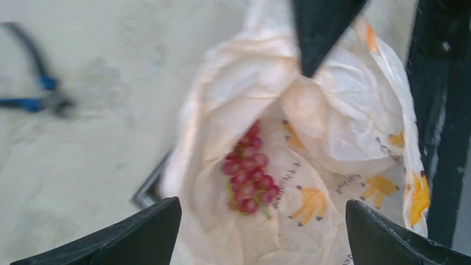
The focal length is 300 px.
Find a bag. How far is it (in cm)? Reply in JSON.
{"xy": [337, 118], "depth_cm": 30.4}
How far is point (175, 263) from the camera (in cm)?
40.9
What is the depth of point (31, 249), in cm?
39.9
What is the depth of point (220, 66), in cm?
25.8
